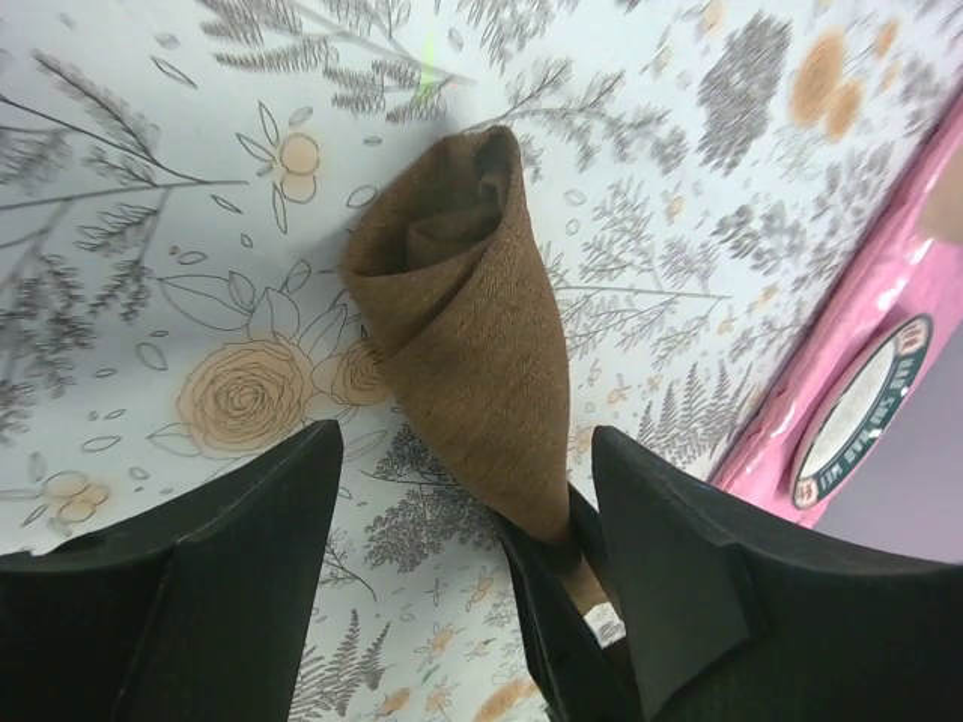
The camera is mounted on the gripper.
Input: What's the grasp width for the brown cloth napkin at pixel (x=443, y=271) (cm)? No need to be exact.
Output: 6 centimetres
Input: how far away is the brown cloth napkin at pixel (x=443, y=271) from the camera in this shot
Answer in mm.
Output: 157 millimetres
